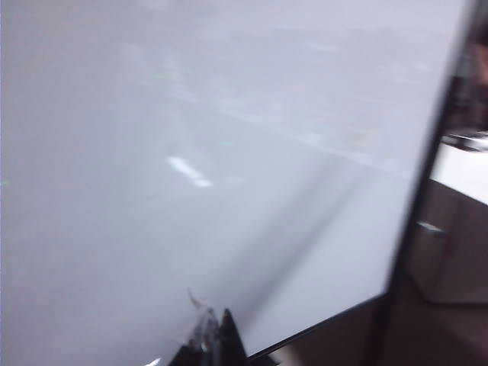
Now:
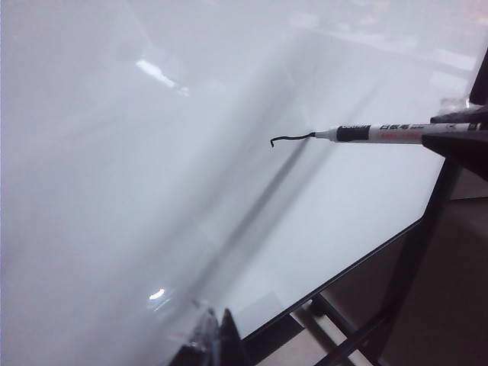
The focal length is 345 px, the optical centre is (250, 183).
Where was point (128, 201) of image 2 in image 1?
[188, 229]
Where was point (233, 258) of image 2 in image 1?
[239, 285]
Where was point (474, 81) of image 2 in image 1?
[413, 190]
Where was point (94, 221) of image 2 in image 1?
[169, 237]
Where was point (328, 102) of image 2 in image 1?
[305, 190]
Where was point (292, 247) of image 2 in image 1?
[280, 289]
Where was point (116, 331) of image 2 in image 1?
[159, 319]
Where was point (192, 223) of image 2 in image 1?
[218, 252]
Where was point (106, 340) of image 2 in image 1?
[152, 324]
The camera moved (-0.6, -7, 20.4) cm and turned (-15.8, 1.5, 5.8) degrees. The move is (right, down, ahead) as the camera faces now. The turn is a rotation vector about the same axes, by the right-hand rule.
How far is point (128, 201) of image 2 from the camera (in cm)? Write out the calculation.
Match in image 1: (188, 229)
Lens distortion: small
With the camera's turn undone = (188, 229) rotated by (15.8, -1.5, -5.8) degrees = (179, 140)
Disparity in y = 140 - 201 = -61 px
Pixels from centre = 140 - 183 = -43 px
Depth = (focal length * move down - pixels from centre * move ahead) / disparity = (345 * (-7) - (-43) * 20.4) / (-61) = (-2415 - (-877.2)) / (-61) = -1537.8 / (-61) = 25.2 cm
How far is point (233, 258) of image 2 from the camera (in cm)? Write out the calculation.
Match in image 1: (239, 285)
Lens distortion: small
With the camera's turn undone = (239, 285) rotated by (15.8, -1.5, -5.8) degrees = (236, 188)
Disparity in y = 188 - 258 = -70 px
Pixels from centre = 188 - 183 = 5 px
Depth = (focal length * move down - pixels from centre * move ahead) / disparity = (345 * (-7) - 5 * 20.4) / (-70) = (-2415 - 102) / (-70) = -2517 / (-70) = 36.0 cm
